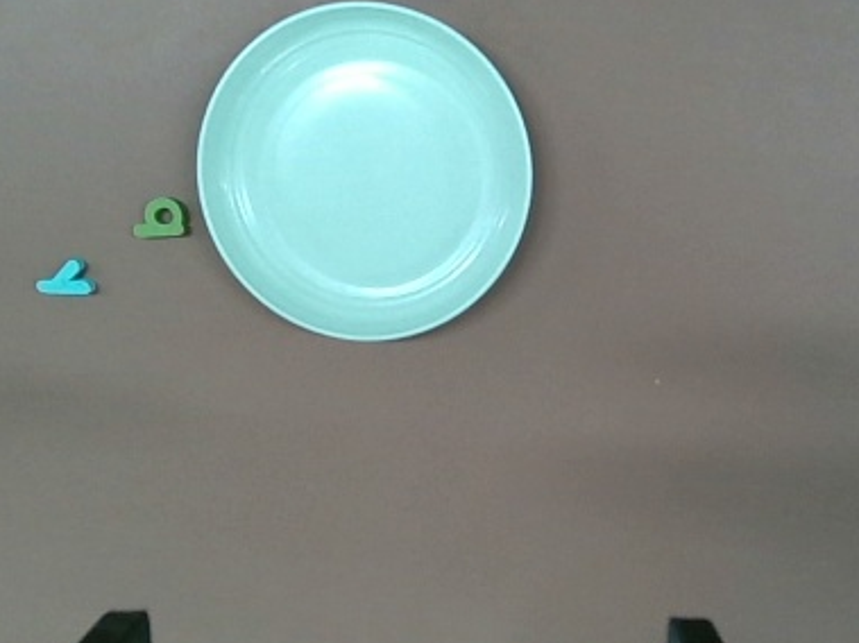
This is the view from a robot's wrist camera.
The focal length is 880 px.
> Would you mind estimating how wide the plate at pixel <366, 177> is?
19.9 cm.
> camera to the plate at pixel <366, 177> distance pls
54.1 cm.
